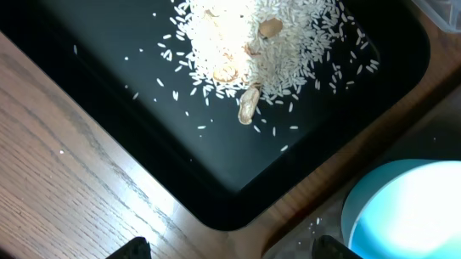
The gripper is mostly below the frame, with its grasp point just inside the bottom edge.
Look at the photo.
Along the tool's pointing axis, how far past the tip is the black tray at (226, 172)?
12.6 cm in the pointing direction.
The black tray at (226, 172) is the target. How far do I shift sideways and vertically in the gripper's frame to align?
You'd move 0.2 cm to the left and 4.2 cm down.
